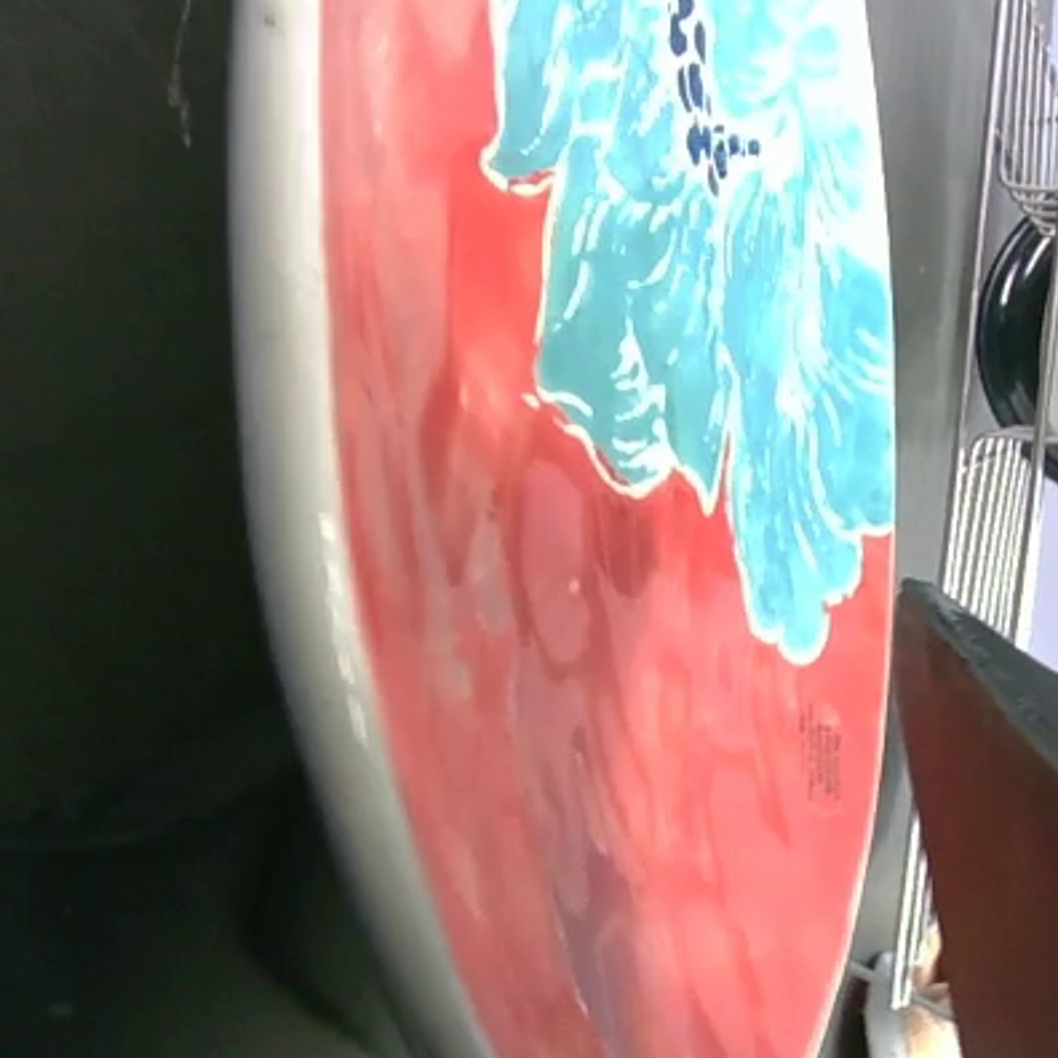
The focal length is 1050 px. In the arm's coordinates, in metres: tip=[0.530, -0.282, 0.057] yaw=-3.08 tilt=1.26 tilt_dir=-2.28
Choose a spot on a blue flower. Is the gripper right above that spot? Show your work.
Blue flower: at (679, 14)
Going straight down, the gripper lands at: (520, 587)
Gap right in the picture ≈ 0.018 m
Gap up in the picture ≈ 0.088 m
Picture right, in the arm's axes = (cos(yaw), sin(yaw)) = (cos(-3.08), sin(-3.08)) = (-0.998, -0.062)
Picture up, in the arm's axes = (-sin(yaw), cos(yaw)) = (0.062, -0.998)
Move = gap right × picture right + gap up × picture up = 0.018 × (-0.998, -0.062) + 0.088 × (0.062, -0.998) = (-0.013, -0.089) m
Target = tip + move = (0.530, -0.282) + (-0.013, -0.089) = (0.517, -0.371) m
Length of the move = √((-0.013)² + (-0.089)²) = 0.090 m
Lined up (within 0.02 m)? 0.090 ≥ 0.02, so no
